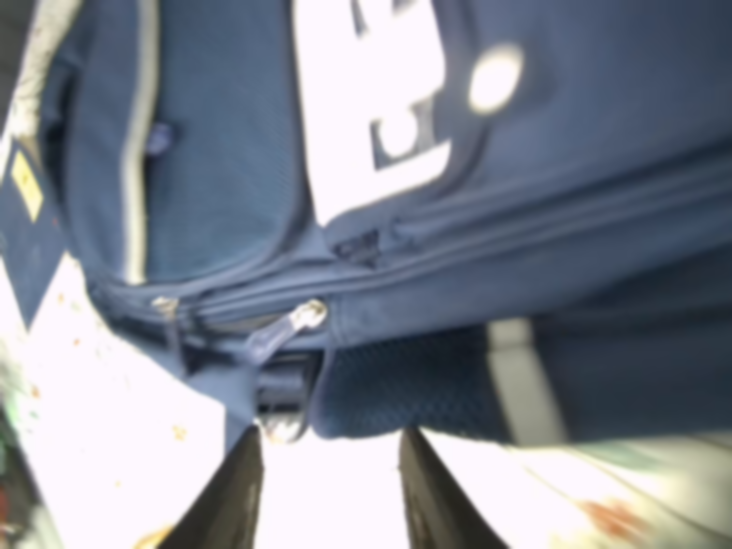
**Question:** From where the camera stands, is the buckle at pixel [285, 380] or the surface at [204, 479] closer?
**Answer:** the buckle at pixel [285, 380]

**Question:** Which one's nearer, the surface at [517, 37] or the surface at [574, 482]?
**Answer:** the surface at [517, 37]

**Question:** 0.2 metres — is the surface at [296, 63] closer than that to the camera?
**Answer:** yep

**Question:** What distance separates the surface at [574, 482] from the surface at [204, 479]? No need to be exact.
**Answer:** 0.22 metres

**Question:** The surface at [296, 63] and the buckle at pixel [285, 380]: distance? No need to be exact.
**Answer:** 0.12 metres

